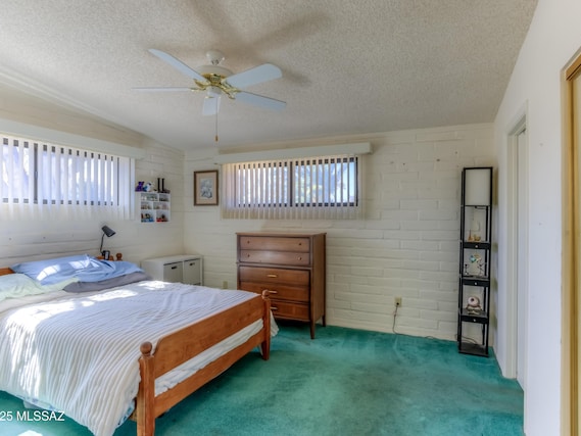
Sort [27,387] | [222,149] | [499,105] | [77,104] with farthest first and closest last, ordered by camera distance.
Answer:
[222,149] > [77,104] > [499,105] > [27,387]

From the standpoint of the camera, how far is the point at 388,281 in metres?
3.46

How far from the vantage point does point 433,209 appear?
3.26 m

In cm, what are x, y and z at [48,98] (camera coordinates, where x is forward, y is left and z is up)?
(305, 229, 114)

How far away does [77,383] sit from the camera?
179 centimetres

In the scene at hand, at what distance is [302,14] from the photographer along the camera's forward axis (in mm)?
1779

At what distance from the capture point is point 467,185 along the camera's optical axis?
2.86 m

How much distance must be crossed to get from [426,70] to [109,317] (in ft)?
9.34

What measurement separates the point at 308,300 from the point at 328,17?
2512mm

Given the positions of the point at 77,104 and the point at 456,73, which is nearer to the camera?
the point at 456,73

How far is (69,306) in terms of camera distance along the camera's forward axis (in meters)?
2.41

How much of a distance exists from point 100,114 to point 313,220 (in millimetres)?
2609

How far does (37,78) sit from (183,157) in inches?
80.0

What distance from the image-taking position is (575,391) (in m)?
1.24

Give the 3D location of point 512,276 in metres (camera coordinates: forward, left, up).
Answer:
(2.39, -1.75, -0.46)

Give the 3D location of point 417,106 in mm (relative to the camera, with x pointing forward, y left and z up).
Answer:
(2796, -1158, 1014)

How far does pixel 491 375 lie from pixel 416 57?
2.52 meters

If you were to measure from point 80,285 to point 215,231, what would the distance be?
5.98ft

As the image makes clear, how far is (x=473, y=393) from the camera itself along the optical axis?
2.22 m

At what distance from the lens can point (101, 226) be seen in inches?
142

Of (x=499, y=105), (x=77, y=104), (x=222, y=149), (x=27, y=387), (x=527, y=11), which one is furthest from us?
(x=222, y=149)

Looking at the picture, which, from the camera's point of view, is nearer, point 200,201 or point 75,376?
point 75,376

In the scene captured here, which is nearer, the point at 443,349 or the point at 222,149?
the point at 443,349
